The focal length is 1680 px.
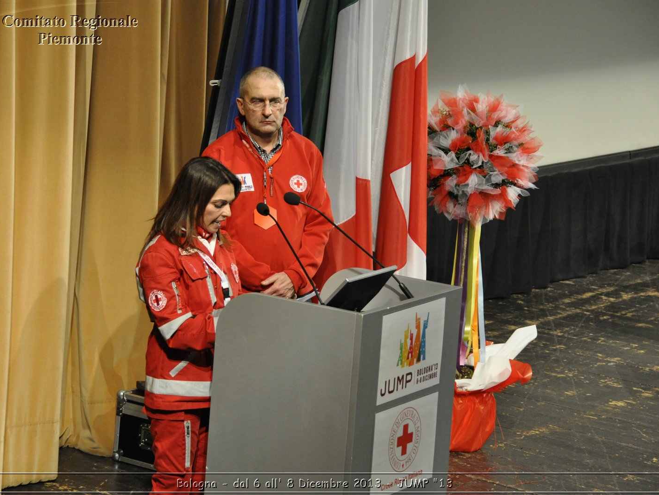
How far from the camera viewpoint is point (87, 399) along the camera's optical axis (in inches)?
286

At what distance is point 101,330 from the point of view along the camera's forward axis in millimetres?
7234

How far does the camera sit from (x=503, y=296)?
44.8ft

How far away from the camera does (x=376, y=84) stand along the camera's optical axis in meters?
7.99

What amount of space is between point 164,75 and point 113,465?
5.66ft

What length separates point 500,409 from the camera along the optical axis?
8891 millimetres

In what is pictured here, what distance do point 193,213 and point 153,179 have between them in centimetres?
173

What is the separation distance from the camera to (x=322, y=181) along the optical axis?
22.6 feet

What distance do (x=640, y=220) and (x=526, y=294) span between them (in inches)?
125

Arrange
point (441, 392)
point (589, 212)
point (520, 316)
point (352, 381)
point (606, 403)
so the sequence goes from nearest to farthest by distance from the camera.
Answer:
point (352, 381), point (441, 392), point (606, 403), point (520, 316), point (589, 212)

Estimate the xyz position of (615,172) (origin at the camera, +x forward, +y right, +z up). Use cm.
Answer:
(1593, 270, 71)

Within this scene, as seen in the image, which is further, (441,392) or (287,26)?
(287,26)

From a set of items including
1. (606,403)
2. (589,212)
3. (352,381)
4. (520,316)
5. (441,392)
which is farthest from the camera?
(589,212)

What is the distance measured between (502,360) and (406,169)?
1042 millimetres

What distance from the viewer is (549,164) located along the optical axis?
15151 millimetres

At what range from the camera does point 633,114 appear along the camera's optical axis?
57.2 ft

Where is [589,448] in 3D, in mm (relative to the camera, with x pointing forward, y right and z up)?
(7890, 1217, -940)

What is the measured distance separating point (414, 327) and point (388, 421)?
0.31 metres

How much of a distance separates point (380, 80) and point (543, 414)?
2.04 m

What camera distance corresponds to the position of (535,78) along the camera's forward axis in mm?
14774

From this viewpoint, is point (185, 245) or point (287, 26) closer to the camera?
point (185, 245)

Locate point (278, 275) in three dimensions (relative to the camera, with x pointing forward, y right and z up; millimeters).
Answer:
(6401, -193, -106)

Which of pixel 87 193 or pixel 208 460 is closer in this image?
pixel 208 460
